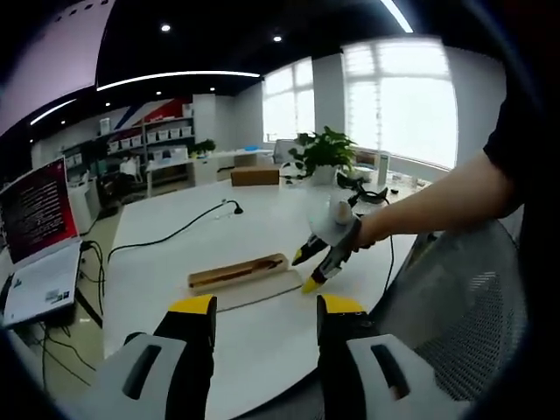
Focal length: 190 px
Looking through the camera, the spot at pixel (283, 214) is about 71 cm away.
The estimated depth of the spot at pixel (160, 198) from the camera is 98 cm.
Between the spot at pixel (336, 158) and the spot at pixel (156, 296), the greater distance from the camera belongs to the spot at pixel (336, 158).
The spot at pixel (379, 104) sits 185 cm from the camera.
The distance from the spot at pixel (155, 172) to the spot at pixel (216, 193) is 446 cm.
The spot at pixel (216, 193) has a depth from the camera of 98 cm.
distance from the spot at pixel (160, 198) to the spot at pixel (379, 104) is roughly 264 cm
